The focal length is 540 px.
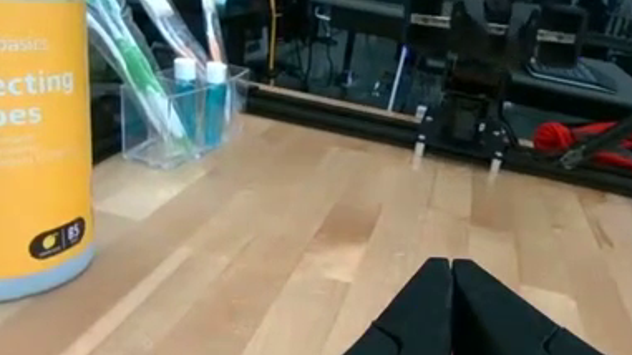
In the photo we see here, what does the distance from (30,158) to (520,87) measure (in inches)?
38.45

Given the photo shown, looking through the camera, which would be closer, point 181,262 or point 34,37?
point 34,37

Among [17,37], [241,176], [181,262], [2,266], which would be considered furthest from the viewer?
[241,176]

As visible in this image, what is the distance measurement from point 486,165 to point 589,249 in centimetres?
23.1

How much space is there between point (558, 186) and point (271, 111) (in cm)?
42.6

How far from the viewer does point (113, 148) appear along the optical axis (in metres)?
0.613

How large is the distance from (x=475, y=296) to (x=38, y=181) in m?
0.339

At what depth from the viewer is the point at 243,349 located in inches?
13.86

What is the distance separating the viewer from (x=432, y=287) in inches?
3.44

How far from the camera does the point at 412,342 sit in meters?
0.067

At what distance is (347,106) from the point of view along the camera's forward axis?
33.69 inches

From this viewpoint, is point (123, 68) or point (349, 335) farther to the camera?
point (123, 68)

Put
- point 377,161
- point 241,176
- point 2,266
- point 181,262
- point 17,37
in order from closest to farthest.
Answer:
point 17,37 < point 2,266 < point 181,262 < point 241,176 < point 377,161

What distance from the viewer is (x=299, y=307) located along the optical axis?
0.396m

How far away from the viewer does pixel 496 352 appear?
66 millimetres

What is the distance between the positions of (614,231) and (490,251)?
0.196 meters

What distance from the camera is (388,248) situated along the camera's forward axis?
1.611 feet

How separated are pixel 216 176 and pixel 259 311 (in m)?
0.232

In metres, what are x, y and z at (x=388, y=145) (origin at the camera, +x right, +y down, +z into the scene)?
(0.107, -0.046, 0.769)

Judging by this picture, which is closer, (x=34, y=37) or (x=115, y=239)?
(x=34, y=37)

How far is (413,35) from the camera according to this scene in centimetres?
56.6

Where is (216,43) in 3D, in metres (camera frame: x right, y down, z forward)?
(-0.114, -0.157, 0.660)

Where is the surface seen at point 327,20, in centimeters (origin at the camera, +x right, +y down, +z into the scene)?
(3.0, -35.3, 122.5)
